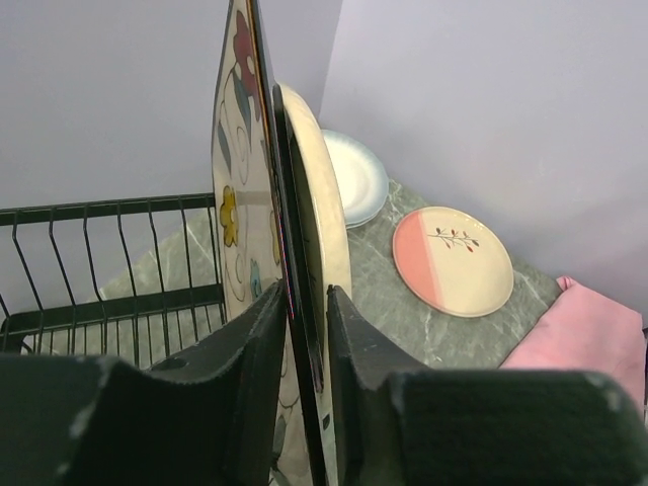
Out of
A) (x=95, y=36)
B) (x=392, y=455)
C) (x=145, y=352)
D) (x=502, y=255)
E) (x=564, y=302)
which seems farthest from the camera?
(x=502, y=255)

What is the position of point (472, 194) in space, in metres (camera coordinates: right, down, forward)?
(0.268, -0.091, 0.708)

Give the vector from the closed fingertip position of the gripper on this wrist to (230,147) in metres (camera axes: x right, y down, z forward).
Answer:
(-0.048, -0.075, 0.082)

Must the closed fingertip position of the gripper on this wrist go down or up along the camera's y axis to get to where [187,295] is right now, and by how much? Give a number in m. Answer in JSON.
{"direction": "down", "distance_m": 0.043}

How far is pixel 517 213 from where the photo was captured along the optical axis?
0.68 metres

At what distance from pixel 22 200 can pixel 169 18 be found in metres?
0.23

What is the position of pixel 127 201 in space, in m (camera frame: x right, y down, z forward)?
(-0.161, -0.036, 0.325)

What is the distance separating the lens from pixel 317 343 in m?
0.15

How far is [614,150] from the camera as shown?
53.1 centimetres

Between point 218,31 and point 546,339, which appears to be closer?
point 218,31

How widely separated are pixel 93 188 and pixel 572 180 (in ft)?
2.13

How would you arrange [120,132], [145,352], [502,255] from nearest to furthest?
[120,132] < [145,352] < [502,255]

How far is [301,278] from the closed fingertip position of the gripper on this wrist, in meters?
0.006

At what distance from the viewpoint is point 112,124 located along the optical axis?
0.41m

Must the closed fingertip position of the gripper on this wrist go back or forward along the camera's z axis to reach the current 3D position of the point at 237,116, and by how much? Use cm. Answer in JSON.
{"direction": "forward", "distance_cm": 5.7}

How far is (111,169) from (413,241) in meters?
0.45

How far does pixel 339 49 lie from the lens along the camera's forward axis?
676 millimetres

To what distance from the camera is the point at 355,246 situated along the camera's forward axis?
644 millimetres

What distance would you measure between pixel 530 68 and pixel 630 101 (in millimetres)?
126

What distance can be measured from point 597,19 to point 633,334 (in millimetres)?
457

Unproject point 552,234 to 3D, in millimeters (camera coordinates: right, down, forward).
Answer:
(388, -19, 664)

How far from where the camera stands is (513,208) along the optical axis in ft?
2.21

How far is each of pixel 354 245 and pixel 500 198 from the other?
26.9 cm

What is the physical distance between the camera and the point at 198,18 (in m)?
0.42

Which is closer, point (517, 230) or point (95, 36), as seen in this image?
point (95, 36)

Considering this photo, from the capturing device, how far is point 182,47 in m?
0.42
